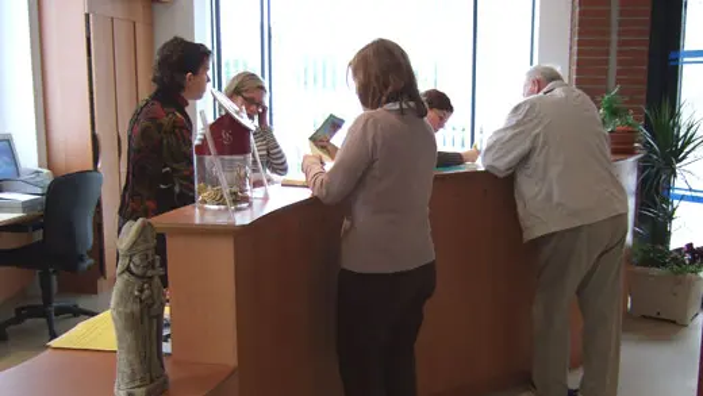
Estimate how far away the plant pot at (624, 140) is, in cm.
360.0
